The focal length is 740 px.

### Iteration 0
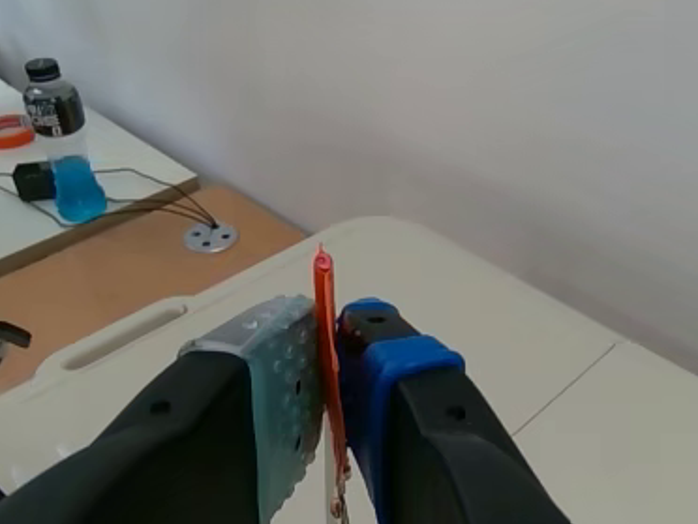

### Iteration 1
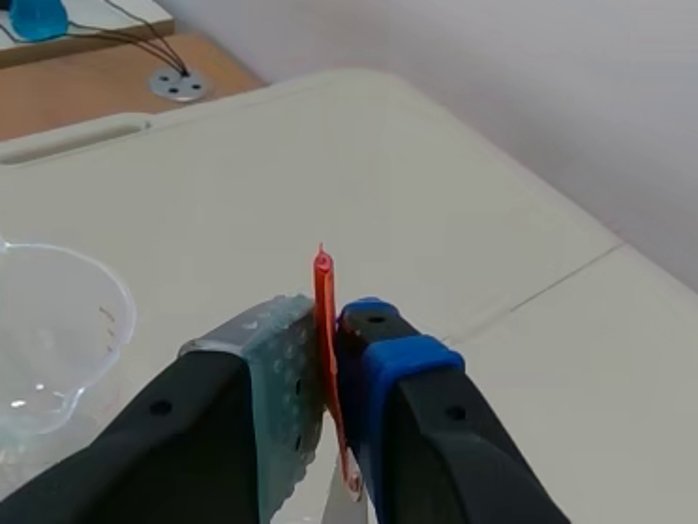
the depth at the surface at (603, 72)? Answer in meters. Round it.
0.63
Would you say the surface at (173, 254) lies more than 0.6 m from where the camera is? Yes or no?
No
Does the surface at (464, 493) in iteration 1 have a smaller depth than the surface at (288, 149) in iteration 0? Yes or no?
Yes
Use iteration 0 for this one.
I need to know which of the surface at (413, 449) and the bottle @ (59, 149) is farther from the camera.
bottle @ (59, 149)
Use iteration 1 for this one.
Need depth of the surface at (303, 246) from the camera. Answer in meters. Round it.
0.46
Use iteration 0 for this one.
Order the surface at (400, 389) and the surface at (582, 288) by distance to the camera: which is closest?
surface at (400, 389)
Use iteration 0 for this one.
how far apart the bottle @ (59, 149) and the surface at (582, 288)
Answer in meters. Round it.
0.74
